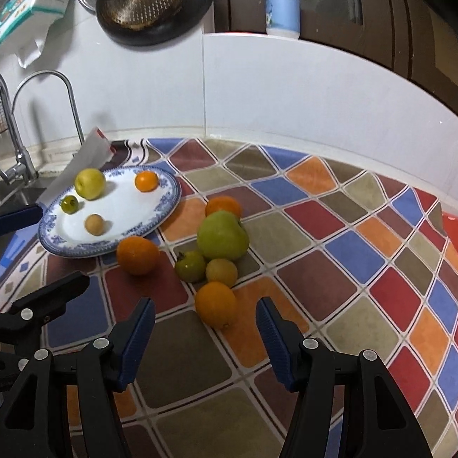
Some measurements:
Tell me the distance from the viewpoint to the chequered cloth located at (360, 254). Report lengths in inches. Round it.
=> 9 in
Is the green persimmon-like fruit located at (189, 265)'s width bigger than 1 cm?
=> Yes
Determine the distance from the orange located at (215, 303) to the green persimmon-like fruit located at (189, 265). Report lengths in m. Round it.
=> 0.04 m
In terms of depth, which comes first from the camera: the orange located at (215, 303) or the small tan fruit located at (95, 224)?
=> The orange
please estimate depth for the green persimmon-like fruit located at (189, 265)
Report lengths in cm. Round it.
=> 19 cm
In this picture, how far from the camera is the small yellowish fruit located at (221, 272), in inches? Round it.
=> 7 in
